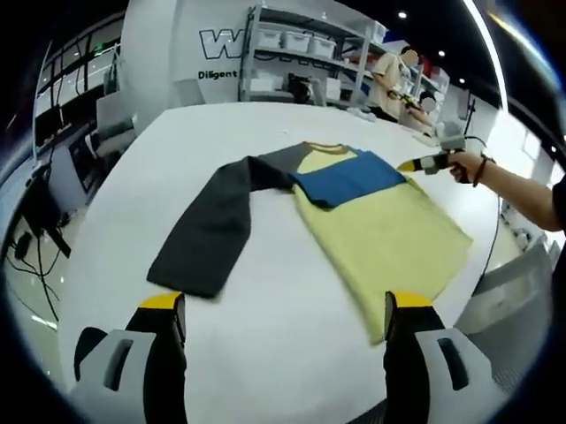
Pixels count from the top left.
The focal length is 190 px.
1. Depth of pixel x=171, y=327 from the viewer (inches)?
roughly 2.5 in
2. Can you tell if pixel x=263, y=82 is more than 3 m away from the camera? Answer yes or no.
no
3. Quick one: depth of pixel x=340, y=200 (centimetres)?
roughly 29.9 cm
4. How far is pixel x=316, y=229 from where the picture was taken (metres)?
roughly 0.245 m
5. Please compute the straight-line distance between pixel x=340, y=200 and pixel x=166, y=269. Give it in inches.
roughly 10.6 in
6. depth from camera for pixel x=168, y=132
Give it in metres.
roughly 0.475 m
